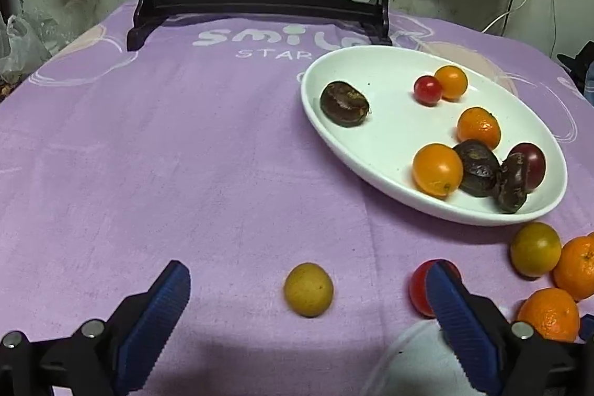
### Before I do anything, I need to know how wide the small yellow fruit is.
2.6 centimetres

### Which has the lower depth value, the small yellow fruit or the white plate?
the small yellow fruit

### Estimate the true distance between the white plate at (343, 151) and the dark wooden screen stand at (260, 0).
32.7 centimetres

